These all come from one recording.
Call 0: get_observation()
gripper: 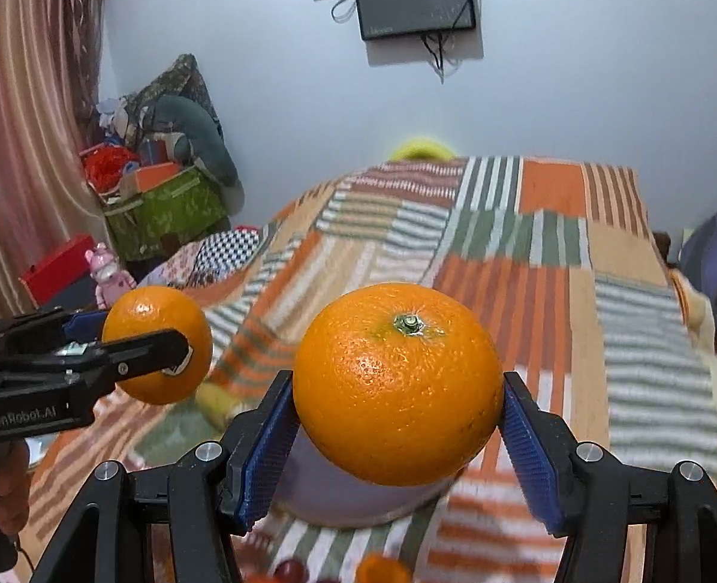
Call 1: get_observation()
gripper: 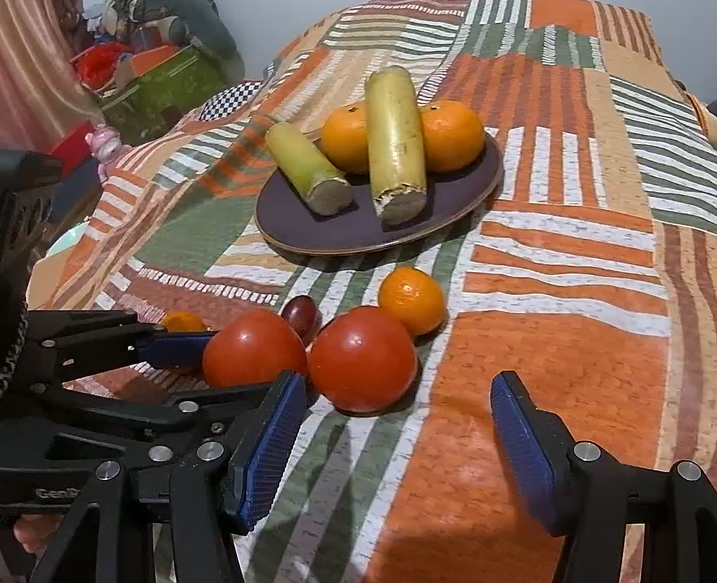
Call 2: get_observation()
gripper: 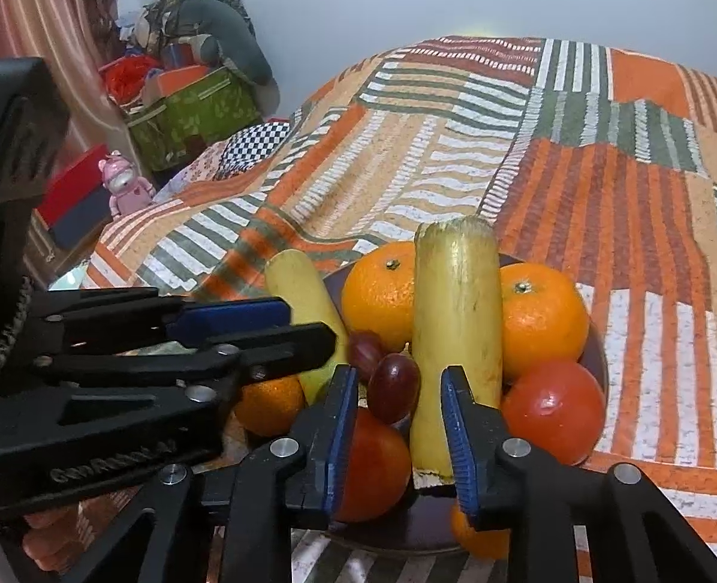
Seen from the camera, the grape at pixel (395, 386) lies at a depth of 5.2 inches.
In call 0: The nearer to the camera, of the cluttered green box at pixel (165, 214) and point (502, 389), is point (502, 389).
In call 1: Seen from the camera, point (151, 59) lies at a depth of 43.8 inches.
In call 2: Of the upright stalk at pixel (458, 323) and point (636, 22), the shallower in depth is the upright stalk at pixel (458, 323).
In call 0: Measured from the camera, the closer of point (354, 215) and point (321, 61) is point (354, 215).
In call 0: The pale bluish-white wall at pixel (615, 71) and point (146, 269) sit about 80.8 inches from each other.
